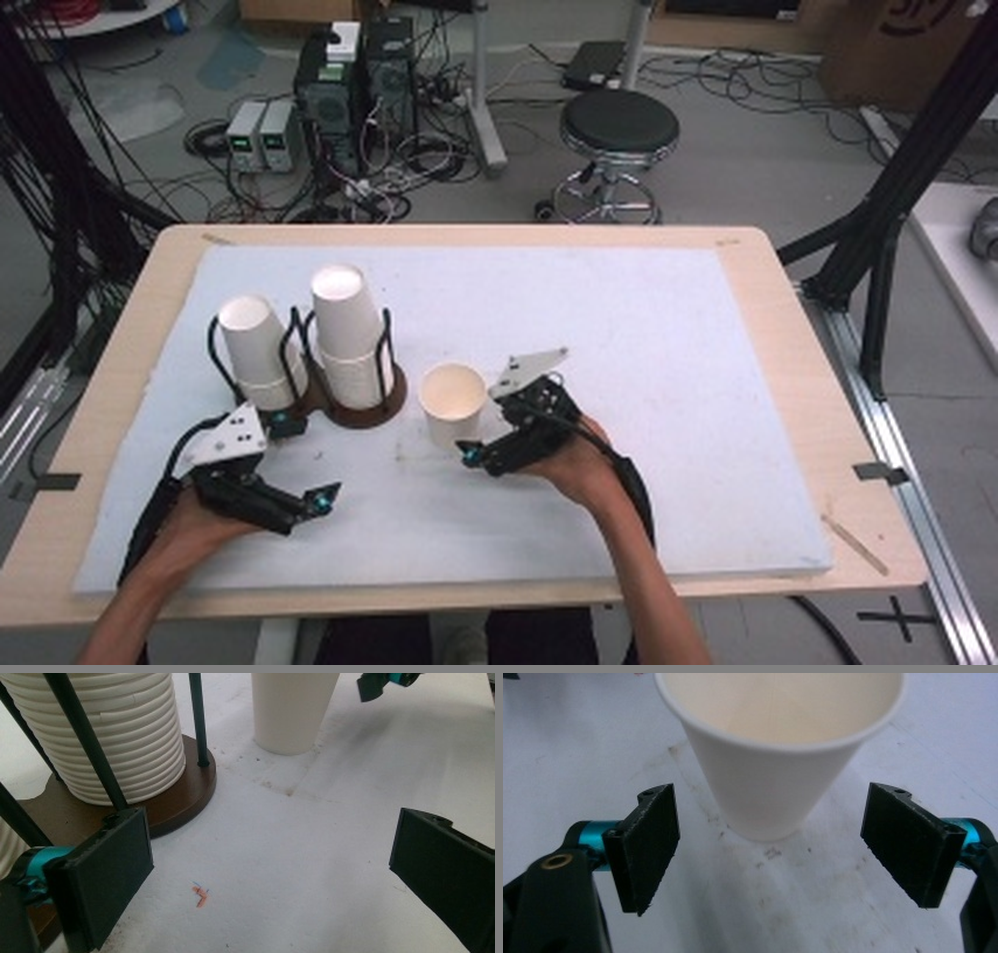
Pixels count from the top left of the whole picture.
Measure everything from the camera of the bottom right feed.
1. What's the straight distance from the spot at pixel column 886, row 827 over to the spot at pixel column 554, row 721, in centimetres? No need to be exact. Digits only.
23
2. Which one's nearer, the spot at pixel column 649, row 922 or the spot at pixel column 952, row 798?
spot at pixel column 649, row 922
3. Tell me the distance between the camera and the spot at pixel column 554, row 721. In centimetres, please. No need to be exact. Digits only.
18
